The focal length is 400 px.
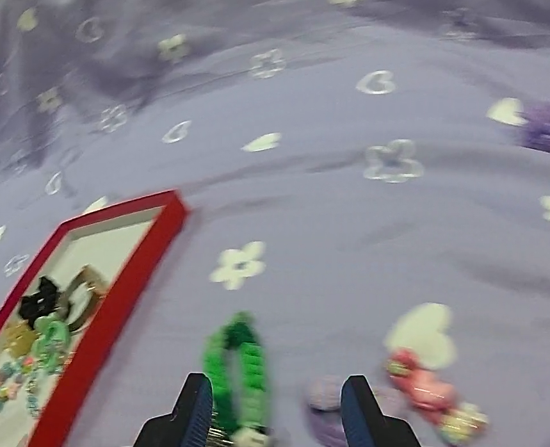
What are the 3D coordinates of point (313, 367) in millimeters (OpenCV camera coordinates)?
(22, 79, 208)

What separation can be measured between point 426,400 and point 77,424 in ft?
0.747

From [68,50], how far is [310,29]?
14.53 inches

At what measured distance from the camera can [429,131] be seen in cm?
32.3

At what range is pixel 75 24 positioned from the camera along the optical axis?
495 millimetres

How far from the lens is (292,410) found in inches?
7.55

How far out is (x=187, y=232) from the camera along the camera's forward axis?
352 millimetres

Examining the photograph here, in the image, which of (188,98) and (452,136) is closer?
(452,136)

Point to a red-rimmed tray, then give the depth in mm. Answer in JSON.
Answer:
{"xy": [110, 305], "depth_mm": 278}

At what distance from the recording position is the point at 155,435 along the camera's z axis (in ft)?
0.260

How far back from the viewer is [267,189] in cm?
34.1

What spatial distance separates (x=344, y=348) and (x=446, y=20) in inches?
15.53

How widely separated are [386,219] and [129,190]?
0.320 meters

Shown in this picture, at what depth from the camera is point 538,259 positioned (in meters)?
0.198

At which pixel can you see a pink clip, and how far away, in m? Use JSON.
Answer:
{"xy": [424, 387], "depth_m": 0.167}

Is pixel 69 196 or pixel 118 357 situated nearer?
pixel 118 357

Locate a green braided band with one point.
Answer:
(241, 375)

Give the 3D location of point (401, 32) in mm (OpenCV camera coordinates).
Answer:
(149, -234, 419)

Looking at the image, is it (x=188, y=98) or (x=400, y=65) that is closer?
(x=400, y=65)

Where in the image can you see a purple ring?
(325, 412)
